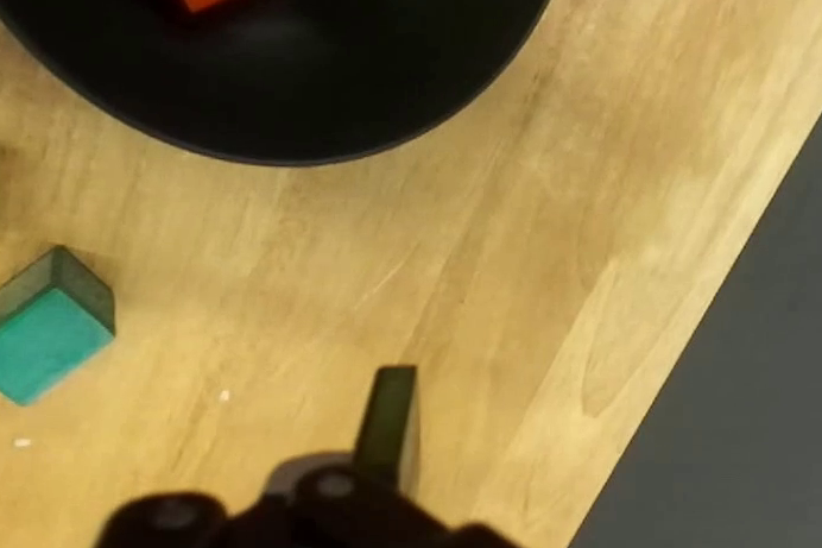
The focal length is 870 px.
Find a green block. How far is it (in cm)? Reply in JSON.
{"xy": [40, 325], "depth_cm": 28.4}
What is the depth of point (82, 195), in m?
0.306
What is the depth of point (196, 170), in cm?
31.6
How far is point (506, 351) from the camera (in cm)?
40.9
